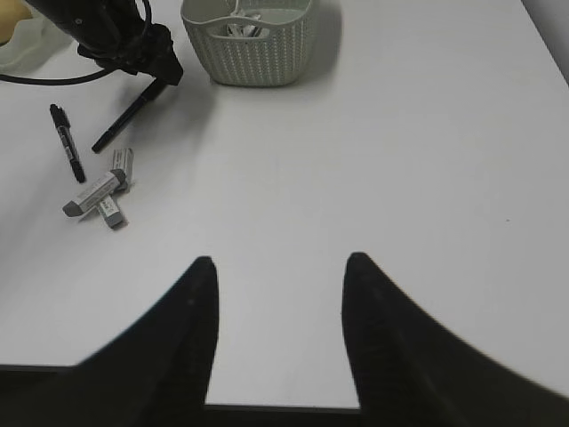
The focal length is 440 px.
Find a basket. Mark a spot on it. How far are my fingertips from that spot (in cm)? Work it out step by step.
Where the fingertips would meet: pixel (282, 288), depth: about 12.1 cm
Basket: pixel (273, 58), depth: about 49.0 cm
Ahead = object depth - fingertip depth = 49.0 - 12.1 = 36.9 cm
Right of the fingertips: about -1.3 cm
Down from the fingertips: about -18.1 cm
Straight-line distance = sqrt(ahead^2 + right^2 + down^2) = sqrt(36.9^2 + (-1.3)^2 + (-18.1)^2) = 41.1 cm
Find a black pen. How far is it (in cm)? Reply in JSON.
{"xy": [62, 124], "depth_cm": 51.3}
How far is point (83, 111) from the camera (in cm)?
53.5
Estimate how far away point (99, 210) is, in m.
0.435
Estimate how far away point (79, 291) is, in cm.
38.5
